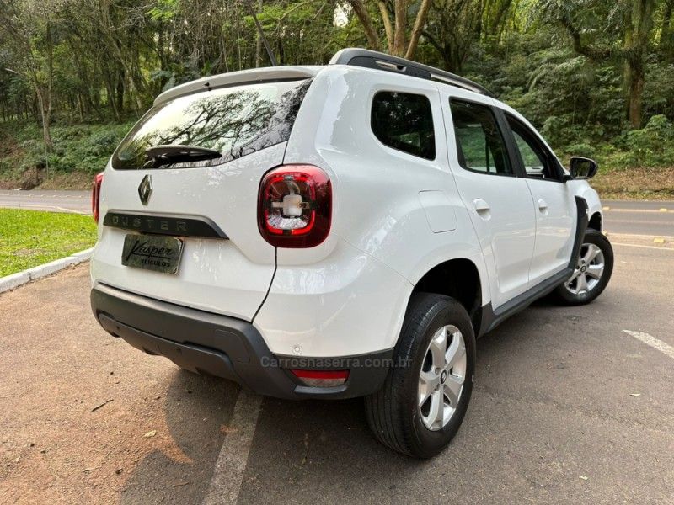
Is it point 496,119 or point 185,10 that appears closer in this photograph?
point 496,119

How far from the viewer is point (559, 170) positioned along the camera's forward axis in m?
3.77

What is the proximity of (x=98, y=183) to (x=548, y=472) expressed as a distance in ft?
9.18

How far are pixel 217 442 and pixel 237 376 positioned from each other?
0.71 metres

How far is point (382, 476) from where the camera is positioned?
2.08 m

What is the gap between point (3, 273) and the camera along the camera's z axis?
5156 millimetres

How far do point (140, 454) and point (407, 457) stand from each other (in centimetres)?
130

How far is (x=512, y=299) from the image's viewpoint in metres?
3.03

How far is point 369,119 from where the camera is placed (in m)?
1.99

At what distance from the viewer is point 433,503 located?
1.91 metres

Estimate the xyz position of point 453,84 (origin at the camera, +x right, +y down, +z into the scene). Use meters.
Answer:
(0.71, -1.02, 2.80)

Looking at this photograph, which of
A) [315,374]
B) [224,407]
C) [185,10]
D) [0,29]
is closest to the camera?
[315,374]

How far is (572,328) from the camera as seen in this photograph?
3854 mm

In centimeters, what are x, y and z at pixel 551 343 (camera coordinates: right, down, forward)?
(165, 70, 354)

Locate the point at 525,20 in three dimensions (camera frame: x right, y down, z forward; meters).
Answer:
(7.92, -9.76, 19.41)

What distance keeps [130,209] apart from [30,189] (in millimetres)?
26733

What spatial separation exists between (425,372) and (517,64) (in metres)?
21.5

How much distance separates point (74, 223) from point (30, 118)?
3325cm

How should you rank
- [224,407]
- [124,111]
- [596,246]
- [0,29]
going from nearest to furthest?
[224,407] < [596,246] < [0,29] < [124,111]

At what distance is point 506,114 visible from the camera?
324 centimetres

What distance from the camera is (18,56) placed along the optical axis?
86.5 feet

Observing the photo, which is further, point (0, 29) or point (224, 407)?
point (0, 29)

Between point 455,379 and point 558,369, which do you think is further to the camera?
point 558,369
